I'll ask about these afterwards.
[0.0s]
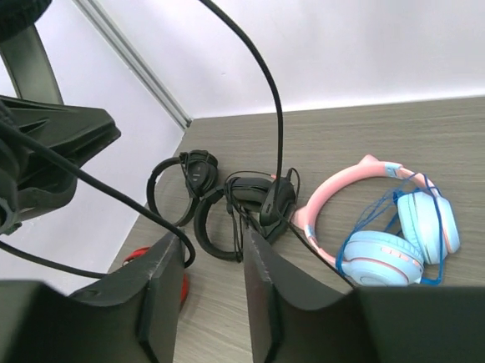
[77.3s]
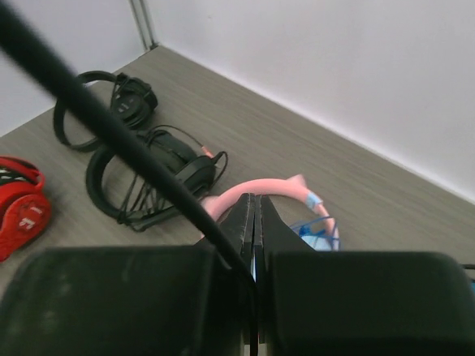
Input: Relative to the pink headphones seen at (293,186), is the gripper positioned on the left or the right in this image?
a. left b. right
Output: a
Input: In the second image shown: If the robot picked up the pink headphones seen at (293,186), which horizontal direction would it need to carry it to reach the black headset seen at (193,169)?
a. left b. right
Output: a
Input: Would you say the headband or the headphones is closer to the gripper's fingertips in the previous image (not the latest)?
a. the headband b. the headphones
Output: b
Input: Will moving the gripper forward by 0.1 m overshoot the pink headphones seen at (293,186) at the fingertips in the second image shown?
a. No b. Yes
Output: a
